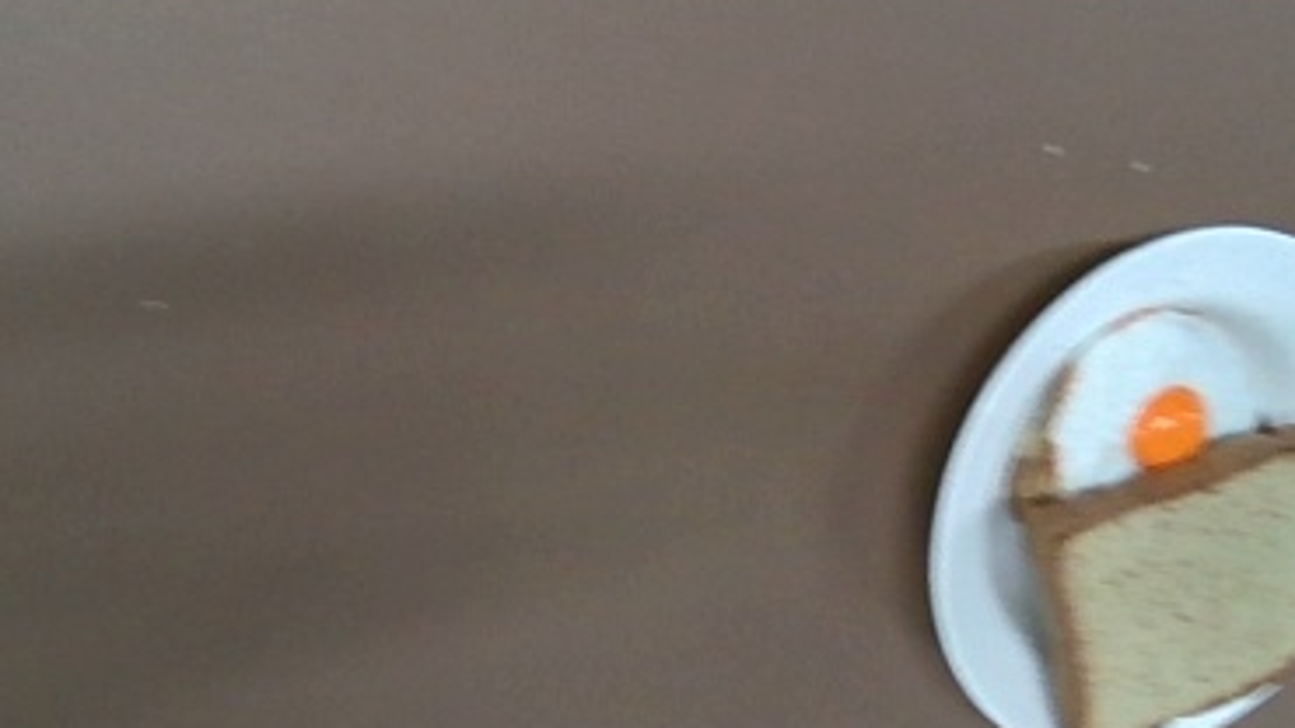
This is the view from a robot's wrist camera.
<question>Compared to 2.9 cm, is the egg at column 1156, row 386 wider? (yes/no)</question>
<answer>Yes.</answer>
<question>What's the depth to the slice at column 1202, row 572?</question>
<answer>~51.3 cm.</answer>
